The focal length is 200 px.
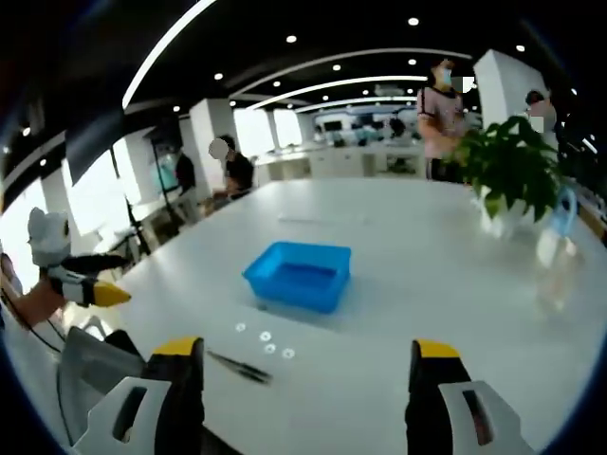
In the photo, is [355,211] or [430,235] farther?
[355,211]

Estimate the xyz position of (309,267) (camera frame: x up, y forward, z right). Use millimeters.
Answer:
(-55, 414, 7)

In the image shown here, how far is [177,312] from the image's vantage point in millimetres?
345

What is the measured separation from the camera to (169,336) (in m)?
0.284

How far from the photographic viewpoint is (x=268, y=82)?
129.08 inches

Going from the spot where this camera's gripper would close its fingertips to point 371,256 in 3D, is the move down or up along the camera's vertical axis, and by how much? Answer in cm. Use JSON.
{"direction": "up", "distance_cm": 2.9}

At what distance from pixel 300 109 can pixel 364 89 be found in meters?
1.895

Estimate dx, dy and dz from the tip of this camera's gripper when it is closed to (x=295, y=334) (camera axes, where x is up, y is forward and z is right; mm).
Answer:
(-78, 154, -20)

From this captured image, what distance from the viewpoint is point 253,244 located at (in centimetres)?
55.8

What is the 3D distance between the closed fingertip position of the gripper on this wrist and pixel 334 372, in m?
0.141

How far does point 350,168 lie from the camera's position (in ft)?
8.118

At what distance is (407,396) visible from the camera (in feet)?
0.525

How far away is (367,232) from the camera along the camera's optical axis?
1.675ft

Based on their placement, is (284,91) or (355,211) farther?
(284,91)

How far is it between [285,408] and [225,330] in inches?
6.77

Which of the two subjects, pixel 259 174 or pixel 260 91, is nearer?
pixel 259 174

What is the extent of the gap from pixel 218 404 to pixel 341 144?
17.130 ft

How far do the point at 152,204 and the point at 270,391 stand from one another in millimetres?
2906

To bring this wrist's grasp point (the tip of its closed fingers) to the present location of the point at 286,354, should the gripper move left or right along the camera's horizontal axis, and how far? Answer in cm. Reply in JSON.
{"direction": "left", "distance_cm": 3.1}

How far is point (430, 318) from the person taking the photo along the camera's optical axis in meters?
0.250

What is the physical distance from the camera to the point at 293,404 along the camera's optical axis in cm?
18.1

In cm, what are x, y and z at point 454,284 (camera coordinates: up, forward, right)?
(-8.0, 29.1, 27.4)

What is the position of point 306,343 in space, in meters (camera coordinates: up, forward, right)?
(-0.147, 0.262, 0.001)

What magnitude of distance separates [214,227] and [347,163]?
2168 millimetres

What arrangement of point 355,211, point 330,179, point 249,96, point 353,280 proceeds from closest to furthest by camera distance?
point 353,280 → point 355,211 → point 330,179 → point 249,96

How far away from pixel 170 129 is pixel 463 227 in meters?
2.219

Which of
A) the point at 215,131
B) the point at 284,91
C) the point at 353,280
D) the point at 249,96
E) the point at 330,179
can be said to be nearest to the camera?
the point at 353,280
